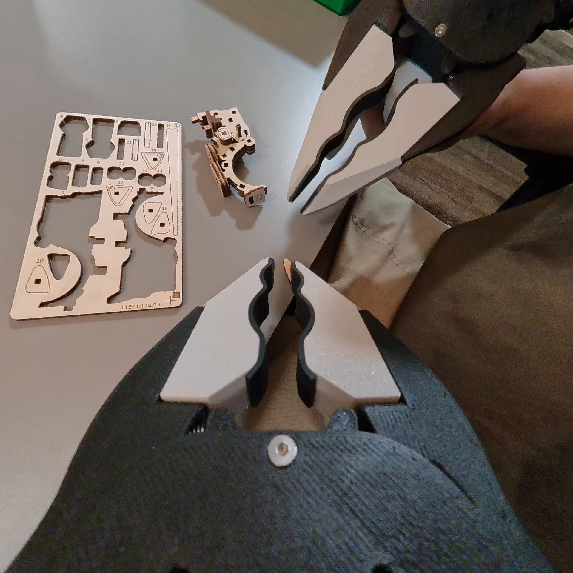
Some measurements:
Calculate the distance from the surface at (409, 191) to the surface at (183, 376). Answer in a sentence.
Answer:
distance from the surface at (409, 191) to the surface at (183, 376) is roughly 1510 mm
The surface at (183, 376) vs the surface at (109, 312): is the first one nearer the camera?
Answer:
yes
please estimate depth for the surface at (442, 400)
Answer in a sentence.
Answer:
The camera is separated from the surface at (442, 400) by 64 mm.
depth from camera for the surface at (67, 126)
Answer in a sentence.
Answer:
The camera's distance to the surface at (67, 126) comes out to 189 mm.
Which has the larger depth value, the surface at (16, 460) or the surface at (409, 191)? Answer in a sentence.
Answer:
Depth comparison of the surface at (16, 460) and the surface at (409, 191): the farther is the surface at (409, 191).
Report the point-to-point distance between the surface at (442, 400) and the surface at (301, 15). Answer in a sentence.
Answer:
The real-world distance between the surface at (442, 400) and the surface at (301, 15) is approximately 457 mm.
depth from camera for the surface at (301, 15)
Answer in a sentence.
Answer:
Measured from the camera, the surface at (301, 15) is 312 mm away.
